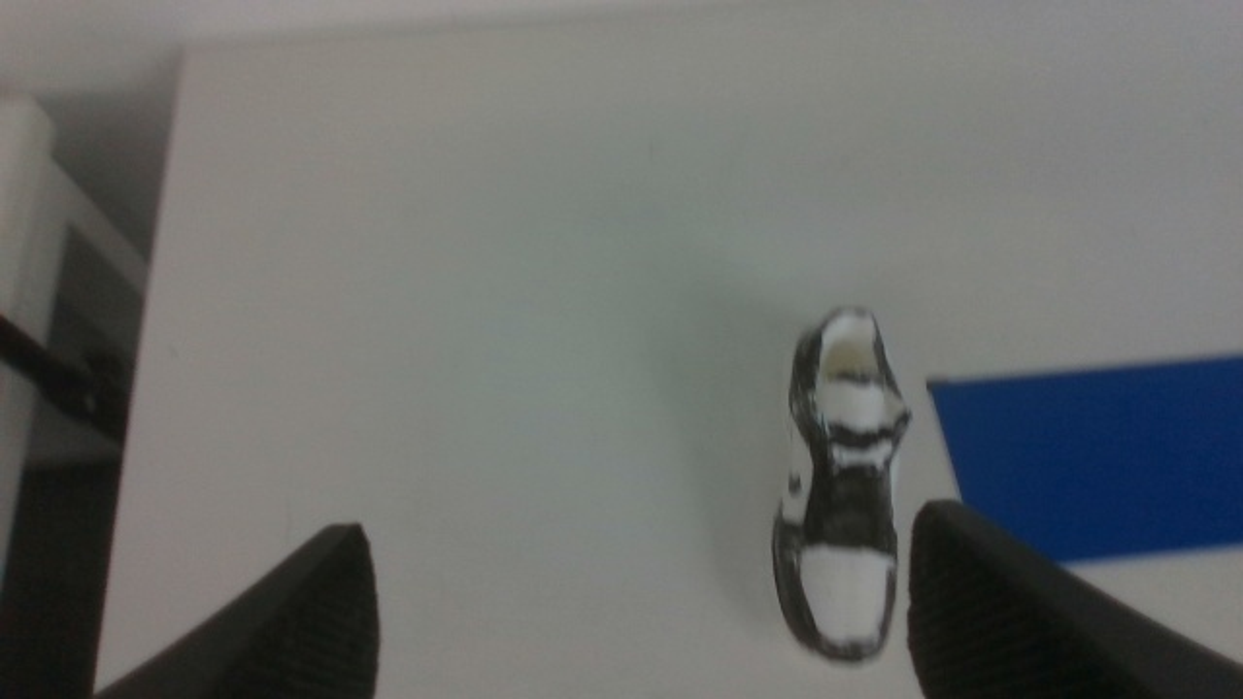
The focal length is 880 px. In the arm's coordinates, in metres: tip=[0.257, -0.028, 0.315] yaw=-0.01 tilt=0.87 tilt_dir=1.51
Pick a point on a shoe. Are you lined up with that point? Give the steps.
Shoe: at (843, 484)
Where the gripper would land, going straight down: below the picture
Error right in the picture ≈ 0.097 m
Error up in the picture ≈ 0.096 m
Picture right, in the arm's axes = (cos(yaw), sin(yaw)) = (cos(-0.01), sin(-0.01)) = (1.000, -0.010)
Picture up, in the arm's axes = (-sin(yaw), cos(yaw)) = (0.010, 1.000)
Move = error right × picture right + error up × picture up = 0.097 × (1.000, -0.010) + 0.096 × (0.010, 1.000) = (0.098, 0.095) m
New position = tip + move = (0.257, -0.028) + (0.098, 0.095) = (0.355, 0.067) m
Length of the move = √(0.098² + 0.095²) = 0.136 m
Lined up (within 0.02 m)? 0.136 ≥ 0.02, so no
